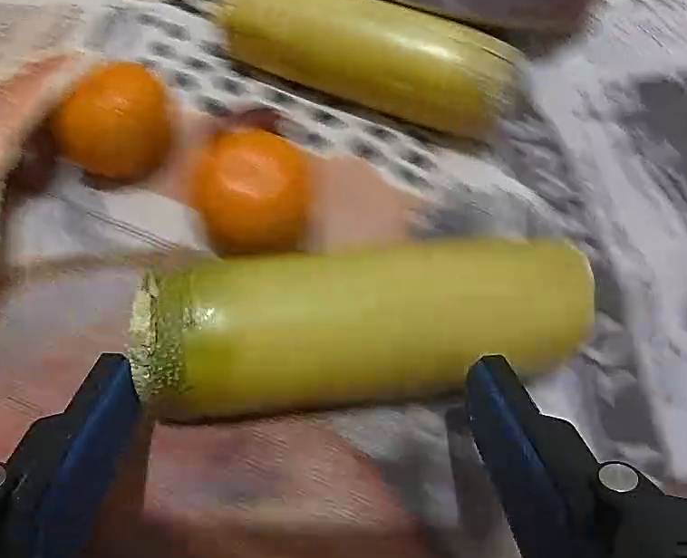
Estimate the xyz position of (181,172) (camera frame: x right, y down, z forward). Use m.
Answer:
(-0.050, -0.033, 0.167)

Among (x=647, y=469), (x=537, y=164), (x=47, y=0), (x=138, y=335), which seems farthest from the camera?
(x=47, y=0)

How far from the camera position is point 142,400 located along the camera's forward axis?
111mm

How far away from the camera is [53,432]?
0.275 ft

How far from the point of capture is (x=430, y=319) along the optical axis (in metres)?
0.125

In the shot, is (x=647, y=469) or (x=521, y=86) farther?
(x=521, y=86)

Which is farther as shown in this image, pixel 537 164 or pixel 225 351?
pixel 537 164

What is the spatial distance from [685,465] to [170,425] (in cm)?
15.0

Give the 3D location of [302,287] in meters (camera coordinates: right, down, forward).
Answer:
(-0.009, 0.002, 0.123)

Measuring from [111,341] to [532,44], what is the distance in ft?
0.661

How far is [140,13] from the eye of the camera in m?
0.204

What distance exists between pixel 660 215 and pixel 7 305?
0.714 ft

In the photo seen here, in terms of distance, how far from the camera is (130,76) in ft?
0.495

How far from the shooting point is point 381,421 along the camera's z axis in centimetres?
13.8

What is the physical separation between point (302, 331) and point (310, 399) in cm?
1.7

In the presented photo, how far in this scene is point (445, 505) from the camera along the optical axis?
13.0 centimetres

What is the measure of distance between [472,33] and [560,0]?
0.106m

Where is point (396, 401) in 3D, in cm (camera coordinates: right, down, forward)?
(1.4, 3.2, 14.2)

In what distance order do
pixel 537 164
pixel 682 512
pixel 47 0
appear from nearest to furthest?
pixel 682 512
pixel 537 164
pixel 47 0

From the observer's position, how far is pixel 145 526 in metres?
0.110

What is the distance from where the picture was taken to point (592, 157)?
194 millimetres

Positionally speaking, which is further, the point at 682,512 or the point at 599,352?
the point at 599,352
